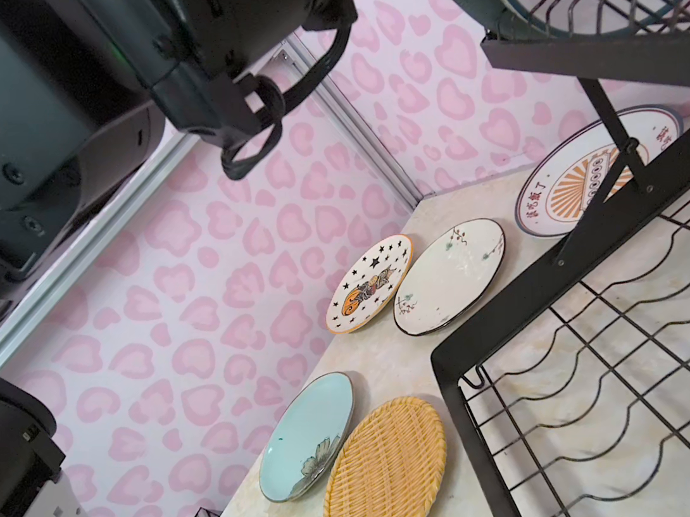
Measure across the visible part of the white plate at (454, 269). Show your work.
True size ≈ 19.9 cm
Edge pixels: (397, 323), (501, 228)
Size in the image = √((501 − 397)² + (323 − 228)²) = 141 px
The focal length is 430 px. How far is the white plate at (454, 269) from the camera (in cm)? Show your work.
Depth = focal length × true size / size in the image = 430 × 19.9 / 141 = 60.7 cm
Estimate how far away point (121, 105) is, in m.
0.130
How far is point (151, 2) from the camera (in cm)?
10.9
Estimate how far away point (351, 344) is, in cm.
73.9
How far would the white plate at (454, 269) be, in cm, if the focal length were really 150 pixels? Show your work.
Depth = focal length × true size / size in the image = 150 × 19.9 / 141 = 21.2 cm
